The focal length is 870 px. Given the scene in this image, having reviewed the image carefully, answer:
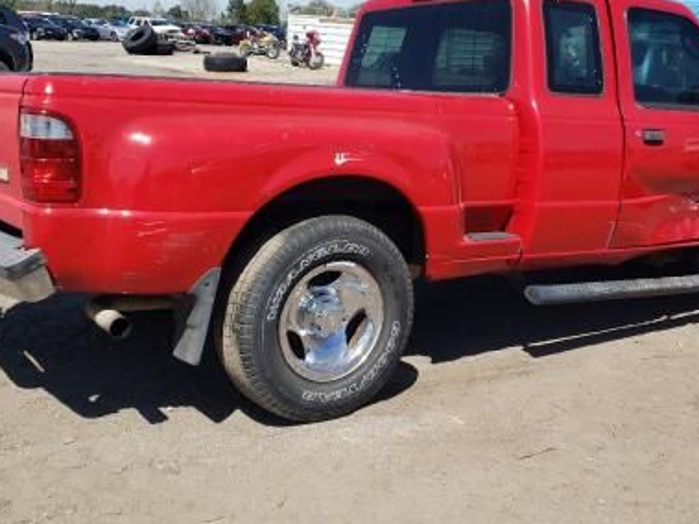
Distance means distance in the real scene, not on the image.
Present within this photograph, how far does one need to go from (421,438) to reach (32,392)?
5.60ft

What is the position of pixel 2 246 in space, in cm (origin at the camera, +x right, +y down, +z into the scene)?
(-130, -6, 334)

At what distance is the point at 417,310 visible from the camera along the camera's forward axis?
17.5 feet

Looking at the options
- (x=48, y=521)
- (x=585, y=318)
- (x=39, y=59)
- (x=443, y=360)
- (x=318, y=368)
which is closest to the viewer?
(x=48, y=521)

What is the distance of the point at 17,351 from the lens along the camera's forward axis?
4.36 meters

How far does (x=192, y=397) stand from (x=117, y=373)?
445 mm

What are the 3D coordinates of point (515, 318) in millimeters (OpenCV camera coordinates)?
(1007, 338, 5289)

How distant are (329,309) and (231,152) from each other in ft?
2.72

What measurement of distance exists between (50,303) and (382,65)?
7.65 feet

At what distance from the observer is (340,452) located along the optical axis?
348cm

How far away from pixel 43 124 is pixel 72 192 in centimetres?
25

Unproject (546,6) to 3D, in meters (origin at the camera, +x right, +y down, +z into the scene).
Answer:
(0.98, -1.27, 4.24)

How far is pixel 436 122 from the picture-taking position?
3783 millimetres

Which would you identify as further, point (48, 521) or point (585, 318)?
point (585, 318)

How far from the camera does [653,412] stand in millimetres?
3979

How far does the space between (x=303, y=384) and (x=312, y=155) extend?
3.07 feet

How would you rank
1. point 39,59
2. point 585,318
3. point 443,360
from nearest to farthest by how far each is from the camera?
point 443,360
point 585,318
point 39,59

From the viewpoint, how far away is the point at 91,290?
3.20 m

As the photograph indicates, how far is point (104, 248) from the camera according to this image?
10.3ft

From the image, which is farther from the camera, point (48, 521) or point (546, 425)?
point (546, 425)

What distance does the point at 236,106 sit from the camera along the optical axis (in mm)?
3276

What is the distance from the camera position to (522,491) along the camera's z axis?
3.23m
